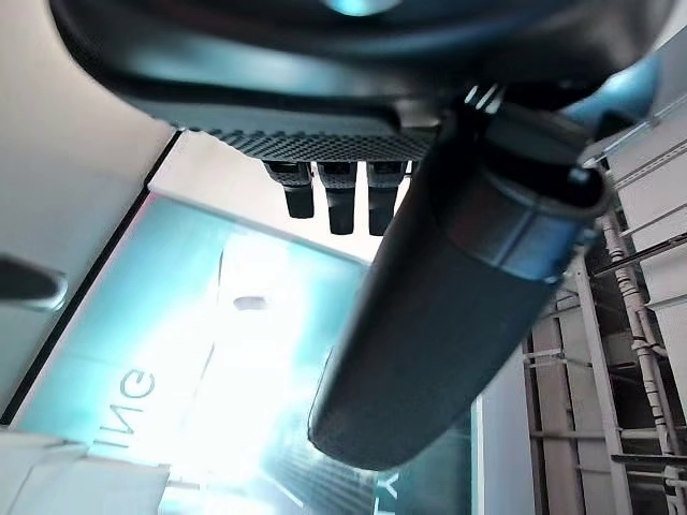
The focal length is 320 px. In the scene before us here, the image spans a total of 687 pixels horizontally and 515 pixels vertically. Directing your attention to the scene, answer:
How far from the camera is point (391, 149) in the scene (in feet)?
0.224

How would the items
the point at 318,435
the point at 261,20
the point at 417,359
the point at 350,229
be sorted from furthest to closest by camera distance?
the point at 350,229
the point at 318,435
the point at 417,359
the point at 261,20

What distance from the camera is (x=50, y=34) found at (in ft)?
2.772

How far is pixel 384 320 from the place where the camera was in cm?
6.2

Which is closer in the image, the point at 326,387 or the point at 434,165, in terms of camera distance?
the point at 434,165

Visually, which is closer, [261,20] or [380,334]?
[261,20]

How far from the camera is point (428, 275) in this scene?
5.4 centimetres

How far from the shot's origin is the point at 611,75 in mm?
43

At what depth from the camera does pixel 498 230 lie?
0.154 ft

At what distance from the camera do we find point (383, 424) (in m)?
0.074

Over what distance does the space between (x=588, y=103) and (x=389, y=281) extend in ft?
0.132

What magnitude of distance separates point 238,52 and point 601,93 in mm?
50

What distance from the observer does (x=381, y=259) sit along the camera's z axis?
64 mm

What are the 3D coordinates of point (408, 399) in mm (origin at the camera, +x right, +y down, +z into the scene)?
(11, 27, 68)

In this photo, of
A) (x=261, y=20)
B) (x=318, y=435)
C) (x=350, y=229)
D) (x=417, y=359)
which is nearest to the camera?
(x=261, y=20)

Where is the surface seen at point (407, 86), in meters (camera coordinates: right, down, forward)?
(0.007, -0.026, 0.046)

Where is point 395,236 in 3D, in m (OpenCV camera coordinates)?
(0.007, -0.006, 0.060)

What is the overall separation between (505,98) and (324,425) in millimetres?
81

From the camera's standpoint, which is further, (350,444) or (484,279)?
(350,444)

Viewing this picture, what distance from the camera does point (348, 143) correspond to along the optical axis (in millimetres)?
69
